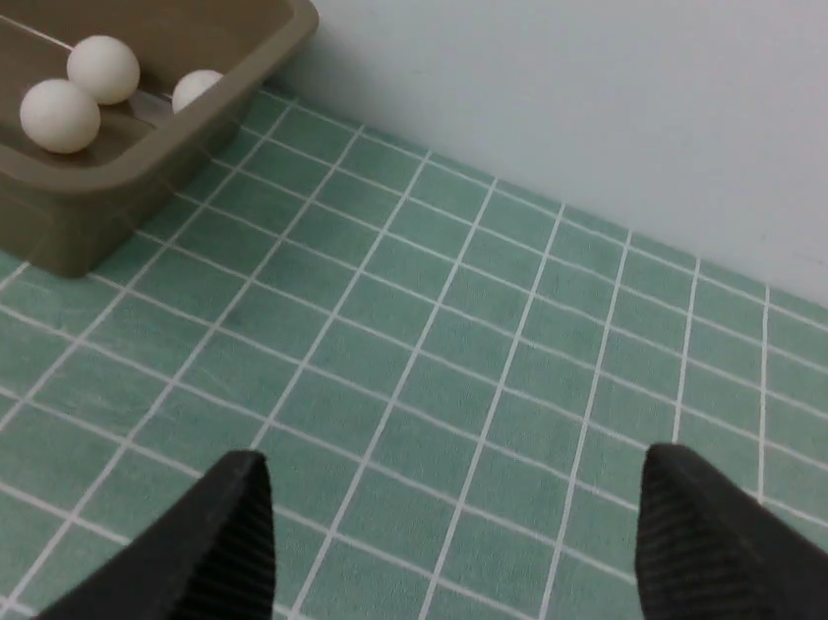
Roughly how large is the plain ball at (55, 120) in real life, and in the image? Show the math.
Real size ≈ 3.8 cm
Opposite edges: (35, 141), (85, 91)
Size in pixels = sqrt((85 - 35)^2 + (141 - 91)^2) = 71 px
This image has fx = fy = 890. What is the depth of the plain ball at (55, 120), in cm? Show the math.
Distance from the camera = focal length * real size / size in pixels = 890 * 3.8 / 71 = 47.6 cm
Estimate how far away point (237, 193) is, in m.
0.52
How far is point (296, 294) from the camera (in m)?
0.47
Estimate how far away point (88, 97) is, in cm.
50.2
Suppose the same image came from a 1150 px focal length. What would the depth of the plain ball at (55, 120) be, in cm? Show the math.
Distance from the camera = focal length * real size / size in pixels = 1150 * 3.8 / 71 = 61.5 cm
